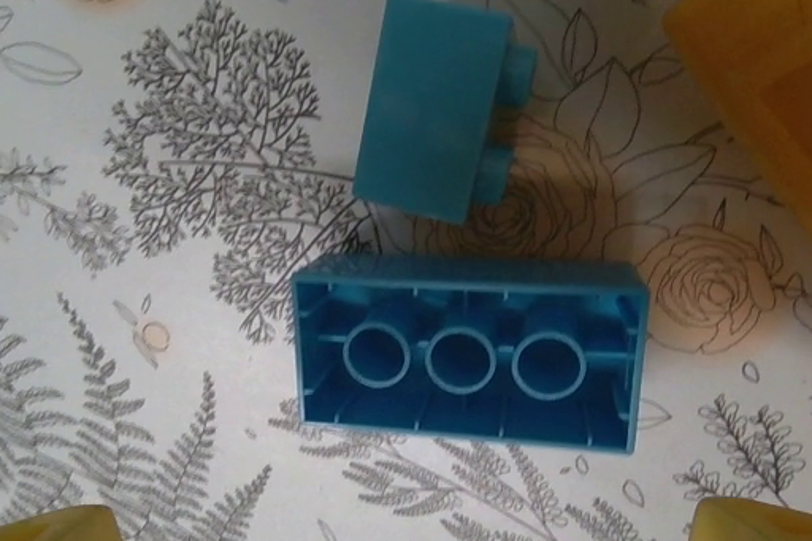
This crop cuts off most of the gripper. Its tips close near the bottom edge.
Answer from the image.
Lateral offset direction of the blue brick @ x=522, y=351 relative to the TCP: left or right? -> right
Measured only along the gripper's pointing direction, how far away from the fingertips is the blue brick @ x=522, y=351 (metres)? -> 0.03
